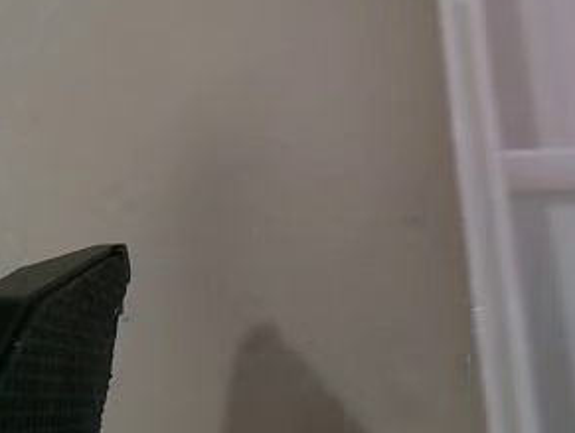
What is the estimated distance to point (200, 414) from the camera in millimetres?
115

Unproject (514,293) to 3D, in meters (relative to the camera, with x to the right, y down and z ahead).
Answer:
(0.030, 0.010, 0.103)

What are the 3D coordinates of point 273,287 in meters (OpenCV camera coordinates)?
(-0.002, 0.011, 0.121)

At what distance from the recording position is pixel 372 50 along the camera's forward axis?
0.444 feet

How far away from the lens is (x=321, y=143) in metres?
0.13

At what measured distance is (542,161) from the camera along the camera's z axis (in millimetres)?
117

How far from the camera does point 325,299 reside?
0.392ft

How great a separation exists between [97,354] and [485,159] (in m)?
0.06

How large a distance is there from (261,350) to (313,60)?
51 millimetres

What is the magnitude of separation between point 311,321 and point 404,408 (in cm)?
1.9

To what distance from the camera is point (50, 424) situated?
0.08 metres

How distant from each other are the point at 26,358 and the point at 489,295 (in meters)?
0.06

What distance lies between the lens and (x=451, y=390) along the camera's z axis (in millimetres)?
113

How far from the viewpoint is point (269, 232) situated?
0.407 ft

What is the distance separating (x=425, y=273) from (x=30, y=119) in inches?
2.90

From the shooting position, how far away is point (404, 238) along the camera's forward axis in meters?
0.12

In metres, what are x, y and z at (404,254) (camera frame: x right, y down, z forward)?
(0.018, 0.006, 0.121)
